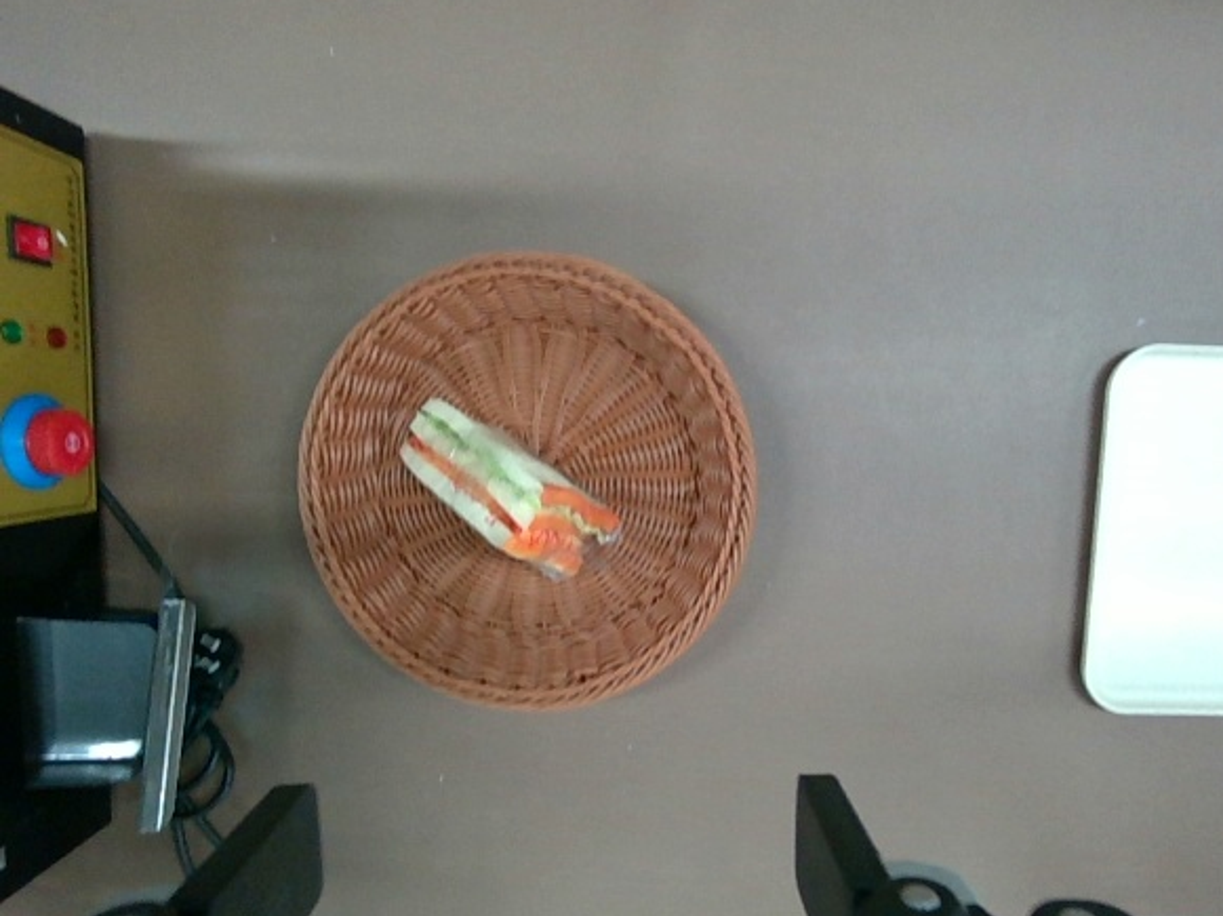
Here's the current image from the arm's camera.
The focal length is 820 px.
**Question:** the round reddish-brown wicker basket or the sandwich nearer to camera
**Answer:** the sandwich

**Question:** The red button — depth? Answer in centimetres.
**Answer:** 48.5 cm

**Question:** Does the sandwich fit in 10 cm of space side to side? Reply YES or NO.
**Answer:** YES

